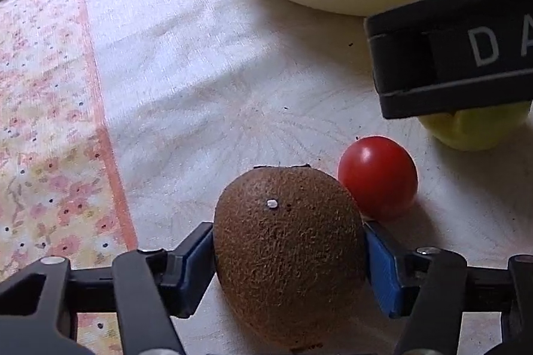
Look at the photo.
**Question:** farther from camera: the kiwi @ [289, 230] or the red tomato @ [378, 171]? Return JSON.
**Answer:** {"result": "red tomato"}

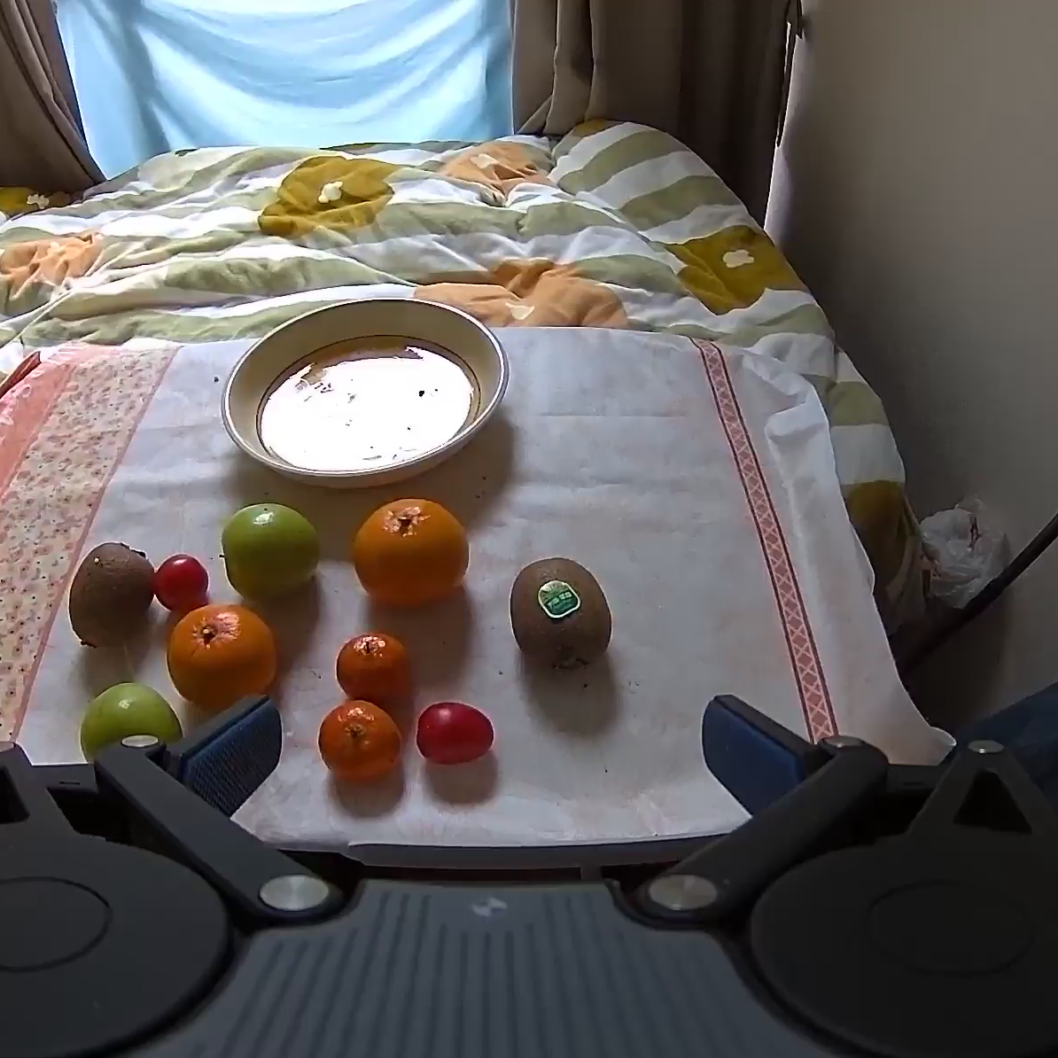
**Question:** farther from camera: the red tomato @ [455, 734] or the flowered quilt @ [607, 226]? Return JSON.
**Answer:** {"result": "flowered quilt"}

